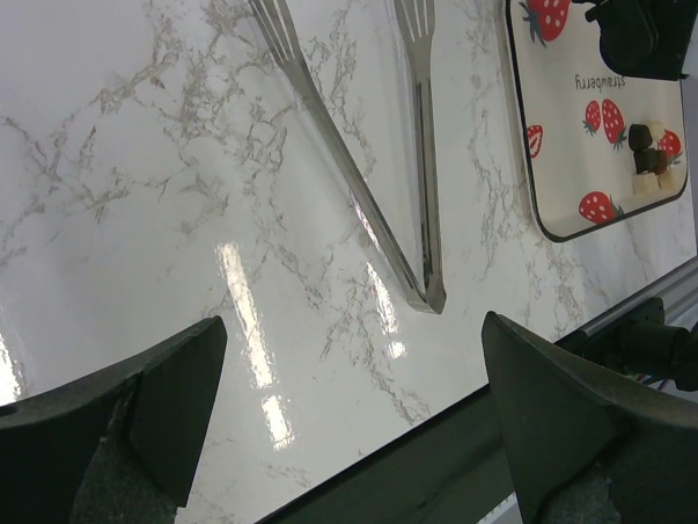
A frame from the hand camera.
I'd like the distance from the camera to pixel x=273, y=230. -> 317 millimetres
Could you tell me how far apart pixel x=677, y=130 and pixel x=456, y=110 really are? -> 420 millimetres
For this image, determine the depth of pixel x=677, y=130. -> 619 millimetres
